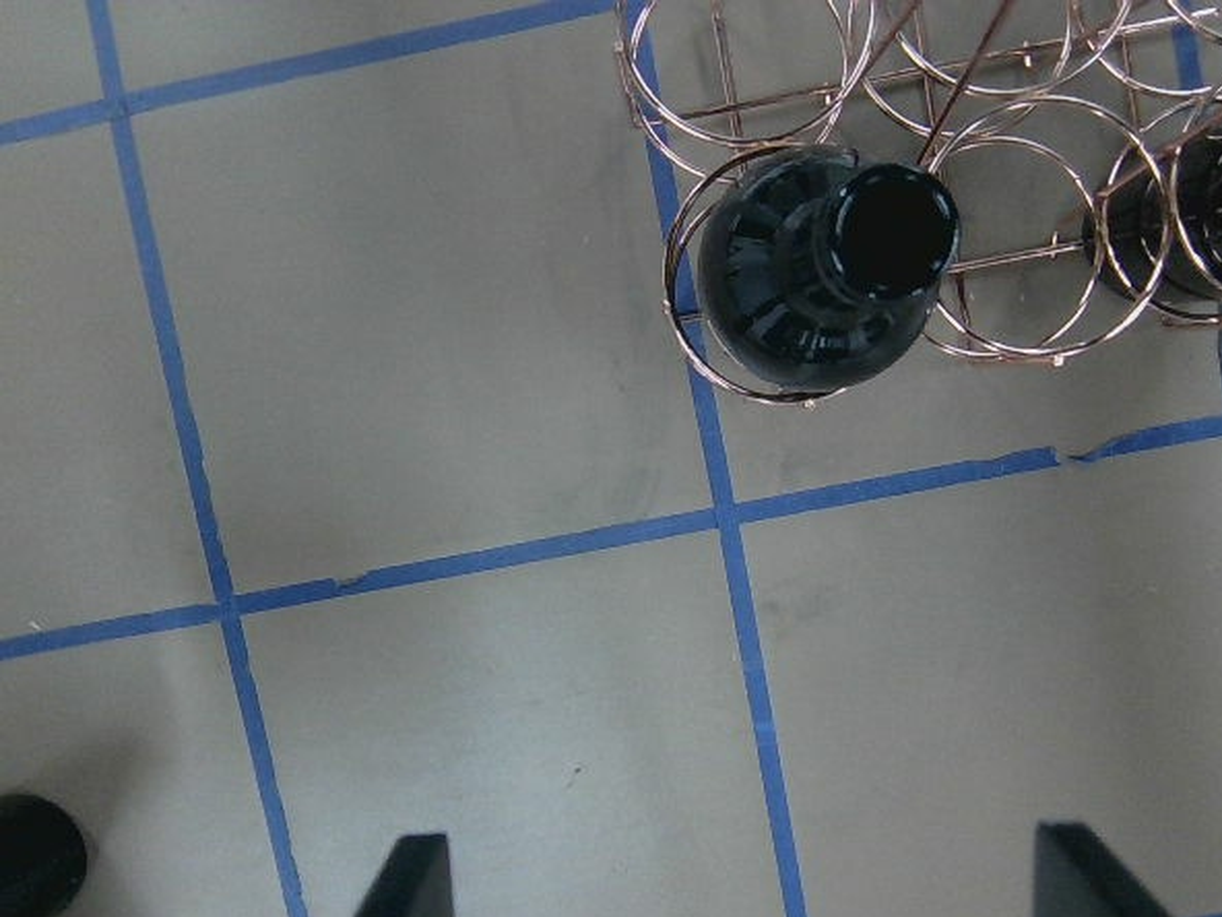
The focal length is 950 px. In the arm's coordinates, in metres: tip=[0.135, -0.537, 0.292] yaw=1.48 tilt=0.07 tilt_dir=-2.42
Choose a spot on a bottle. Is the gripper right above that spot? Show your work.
Bottle: pixel (828, 248)
Where the gripper would land: (722, 589)
Offset right in the image: about 0.018 m
Offset up in the image: about 0.106 m
Image right, in the arm's axes = (cos(yaw), sin(yaw)) = (cos(1.48), sin(1.48)) = (0.091, 0.996)
Image up, in the arm's axes = (-sin(yaw), cos(yaw)) = (-0.996, 0.091)
Move = offset right * image right + offset up * image up = 0.018 * (0.091, 0.996) + 0.106 * (-0.996, 0.091) = (-0.104, 0.028) m
New position = tip + move = (0.135, -0.537) + (-0.104, 0.028) = (0.031, -0.509) m
Length of the move = sqrt((-0.104)^2 + 0.028^2) = 0.108 m
Lined up (within 0.02 m)? 0.108 >= 0.02, so no
